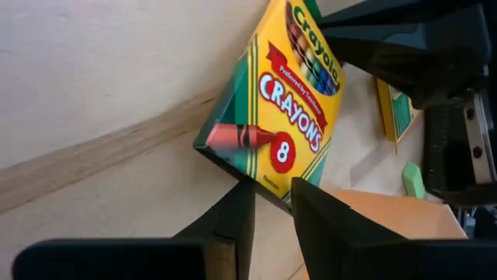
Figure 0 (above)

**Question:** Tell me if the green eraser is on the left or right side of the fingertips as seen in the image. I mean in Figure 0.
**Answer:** Right

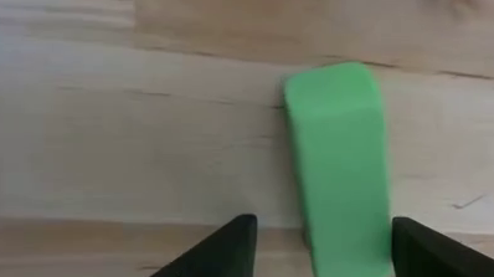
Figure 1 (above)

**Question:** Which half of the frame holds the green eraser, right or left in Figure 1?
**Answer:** Right

